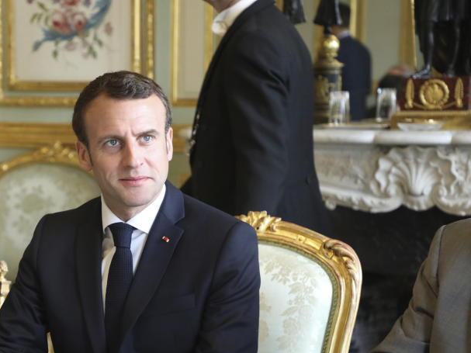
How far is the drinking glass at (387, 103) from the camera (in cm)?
567.4
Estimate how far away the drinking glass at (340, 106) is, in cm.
519.4
